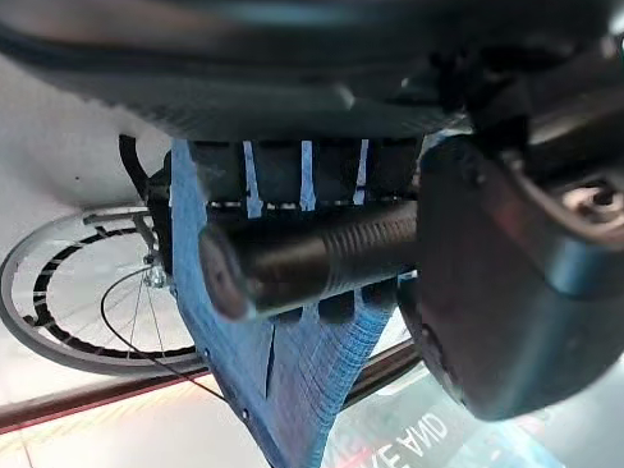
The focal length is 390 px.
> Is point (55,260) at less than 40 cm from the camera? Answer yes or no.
No.
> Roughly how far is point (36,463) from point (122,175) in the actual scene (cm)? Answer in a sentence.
Measured in 3D, the distance from point (36,463) to point (122,175) is 83.4 cm.
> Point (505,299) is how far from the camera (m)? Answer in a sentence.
Relative to the camera, point (505,299) sits at a depth of 0.060 m.
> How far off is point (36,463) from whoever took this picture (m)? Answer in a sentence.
From the viewpoint of this photo, point (36,463) is 0.994 m away.
